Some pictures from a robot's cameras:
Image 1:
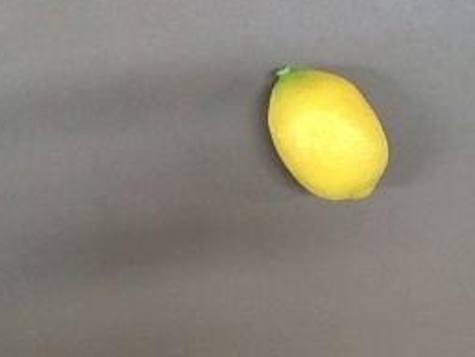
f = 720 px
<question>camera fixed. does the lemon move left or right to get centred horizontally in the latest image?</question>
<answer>Left</answer>
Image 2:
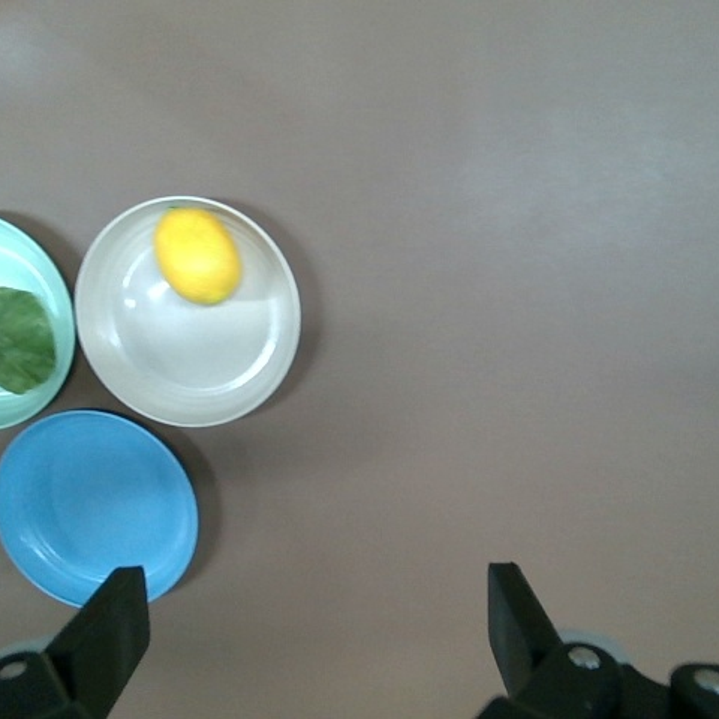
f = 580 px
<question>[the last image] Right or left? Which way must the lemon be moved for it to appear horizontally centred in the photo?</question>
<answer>Right</answer>
